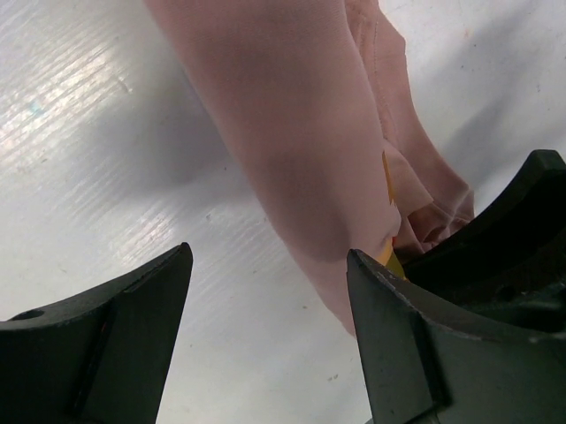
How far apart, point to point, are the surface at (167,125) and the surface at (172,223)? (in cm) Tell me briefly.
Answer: It's about 5.3 cm.
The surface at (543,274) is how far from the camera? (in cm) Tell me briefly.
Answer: The depth is 13.7 cm.
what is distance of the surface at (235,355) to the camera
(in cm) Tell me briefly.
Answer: It's 24.0 cm away.
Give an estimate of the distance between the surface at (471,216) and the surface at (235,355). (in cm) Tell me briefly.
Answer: Approximately 19.8 cm.
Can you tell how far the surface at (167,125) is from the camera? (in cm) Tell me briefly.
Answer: Maybe 16.8 cm.
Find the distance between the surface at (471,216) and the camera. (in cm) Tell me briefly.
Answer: Depth: 25.3 cm.
